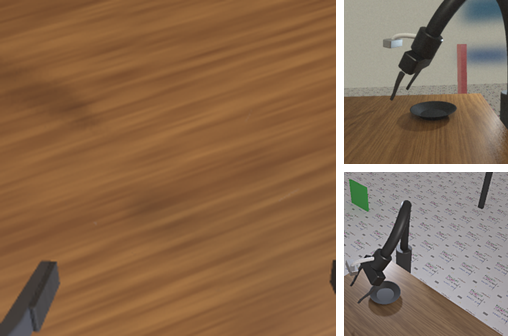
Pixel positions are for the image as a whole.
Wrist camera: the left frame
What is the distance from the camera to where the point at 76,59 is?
0.725 feet

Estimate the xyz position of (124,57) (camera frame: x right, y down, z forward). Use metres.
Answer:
(-0.021, -0.054, 0.222)

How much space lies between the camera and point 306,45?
22.7 centimetres

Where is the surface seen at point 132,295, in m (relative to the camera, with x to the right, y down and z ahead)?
(-0.016, 0.056, 0.198)

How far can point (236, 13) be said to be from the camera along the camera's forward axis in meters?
0.23

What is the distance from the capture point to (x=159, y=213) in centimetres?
20.6

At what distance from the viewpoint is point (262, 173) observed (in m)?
0.21

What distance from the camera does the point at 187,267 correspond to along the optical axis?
0.20m

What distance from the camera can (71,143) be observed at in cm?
21.2

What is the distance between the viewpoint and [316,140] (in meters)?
0.22

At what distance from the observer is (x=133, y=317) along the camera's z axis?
0.20m

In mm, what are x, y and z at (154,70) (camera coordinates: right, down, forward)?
(-7, -48, 221)
